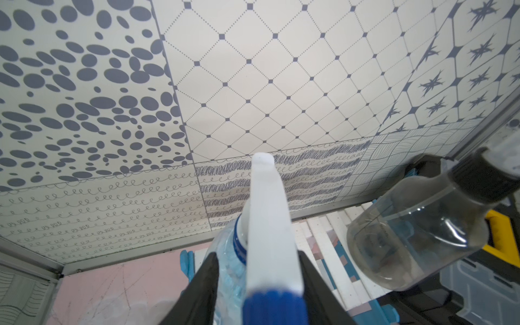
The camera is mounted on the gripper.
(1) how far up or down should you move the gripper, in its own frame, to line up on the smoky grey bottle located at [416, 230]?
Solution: 35 millimeters down
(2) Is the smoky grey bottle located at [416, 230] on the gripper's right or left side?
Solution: right
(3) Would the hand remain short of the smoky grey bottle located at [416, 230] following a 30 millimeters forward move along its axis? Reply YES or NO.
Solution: YES
